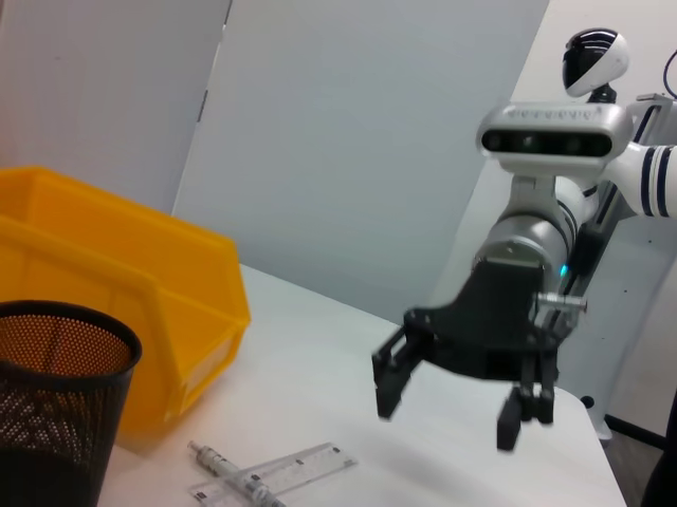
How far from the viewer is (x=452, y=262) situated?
2.618m

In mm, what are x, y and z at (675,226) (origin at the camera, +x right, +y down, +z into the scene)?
(1024, -88, 1936)

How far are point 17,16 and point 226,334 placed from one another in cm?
29.0

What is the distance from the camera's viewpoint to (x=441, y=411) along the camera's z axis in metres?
0.642

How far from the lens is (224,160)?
90.9cm

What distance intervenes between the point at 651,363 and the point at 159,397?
2.827m

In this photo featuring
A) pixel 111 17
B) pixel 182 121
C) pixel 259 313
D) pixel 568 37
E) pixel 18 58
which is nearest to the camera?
pixel 18 58

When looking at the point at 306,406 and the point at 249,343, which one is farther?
the point at 249,343

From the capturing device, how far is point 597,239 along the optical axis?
1.936 m

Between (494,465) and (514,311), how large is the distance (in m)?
0.214

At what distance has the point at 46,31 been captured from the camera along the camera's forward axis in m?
0.531

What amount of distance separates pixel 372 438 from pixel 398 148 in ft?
1.536

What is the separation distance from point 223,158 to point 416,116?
27.4 cm

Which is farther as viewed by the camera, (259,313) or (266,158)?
(266,158)

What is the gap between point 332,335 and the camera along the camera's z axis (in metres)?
0.737

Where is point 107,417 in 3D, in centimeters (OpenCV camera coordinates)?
(-11.2, 8.1, 32.4)

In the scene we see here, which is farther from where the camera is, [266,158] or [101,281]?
[266,158]

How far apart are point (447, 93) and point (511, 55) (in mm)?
95

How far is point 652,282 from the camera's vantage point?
1.982m

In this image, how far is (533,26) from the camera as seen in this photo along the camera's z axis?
0.854 m

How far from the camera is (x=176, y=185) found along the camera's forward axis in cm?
90.9

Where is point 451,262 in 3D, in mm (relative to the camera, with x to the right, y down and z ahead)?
(487, 26, 2619)

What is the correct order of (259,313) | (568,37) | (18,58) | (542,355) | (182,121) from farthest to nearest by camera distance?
(568,37)
(182,121)
(259,313)
(18,58)
(542,355)
